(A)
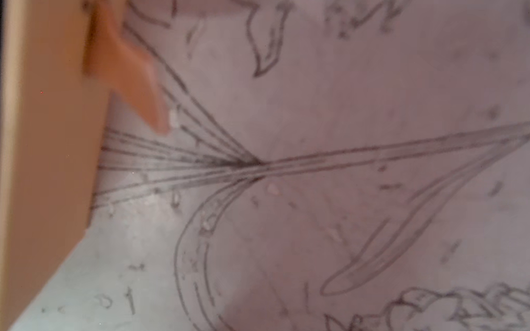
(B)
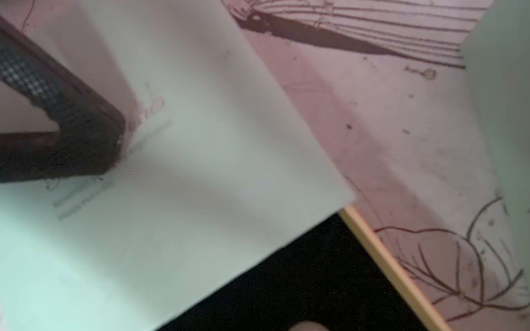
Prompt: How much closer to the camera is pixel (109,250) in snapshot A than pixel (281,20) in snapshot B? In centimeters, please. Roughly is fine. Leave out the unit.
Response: 6

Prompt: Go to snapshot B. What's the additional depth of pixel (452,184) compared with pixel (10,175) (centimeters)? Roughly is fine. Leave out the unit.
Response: 3

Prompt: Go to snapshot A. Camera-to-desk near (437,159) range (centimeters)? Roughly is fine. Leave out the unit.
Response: 7

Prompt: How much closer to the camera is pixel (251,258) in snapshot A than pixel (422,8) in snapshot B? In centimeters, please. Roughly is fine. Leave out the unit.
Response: 5

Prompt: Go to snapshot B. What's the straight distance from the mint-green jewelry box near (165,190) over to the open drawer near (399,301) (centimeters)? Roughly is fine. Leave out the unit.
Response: 6

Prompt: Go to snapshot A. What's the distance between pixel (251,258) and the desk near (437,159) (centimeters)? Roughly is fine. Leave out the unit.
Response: 4

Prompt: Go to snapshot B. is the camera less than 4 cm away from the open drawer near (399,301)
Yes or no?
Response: No.

